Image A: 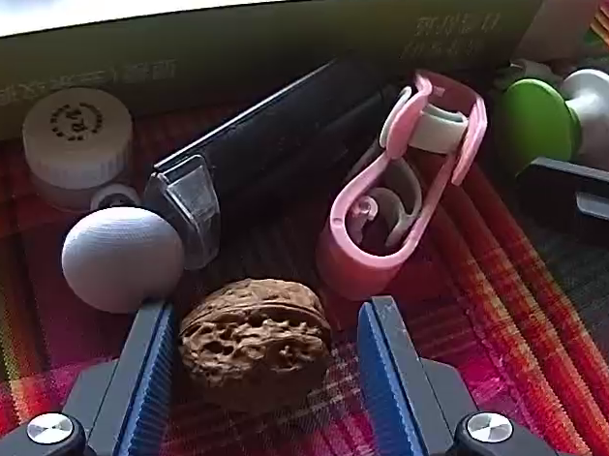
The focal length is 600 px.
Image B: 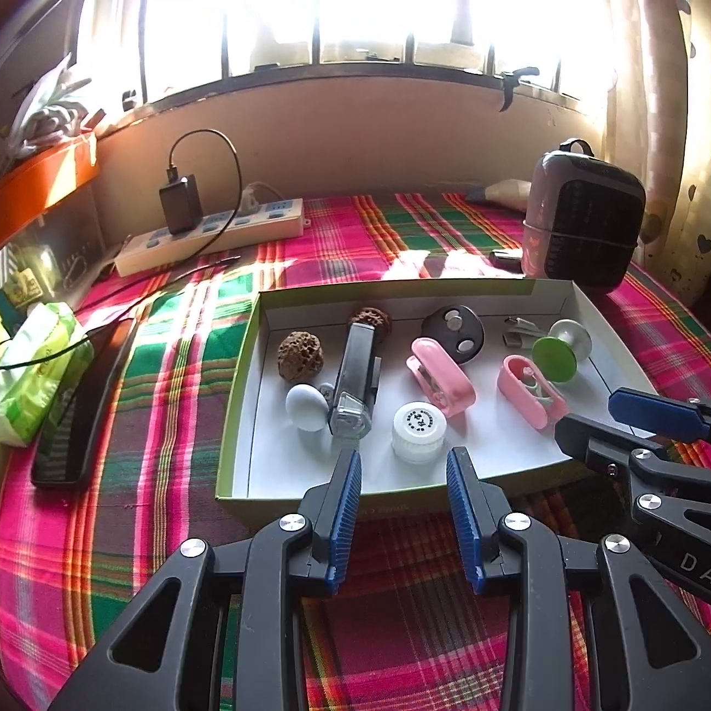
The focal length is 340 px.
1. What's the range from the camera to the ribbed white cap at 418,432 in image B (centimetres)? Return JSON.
{"result_cm": 16.0}
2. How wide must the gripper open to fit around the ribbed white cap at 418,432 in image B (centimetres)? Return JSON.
{"result_cm": 2.5}
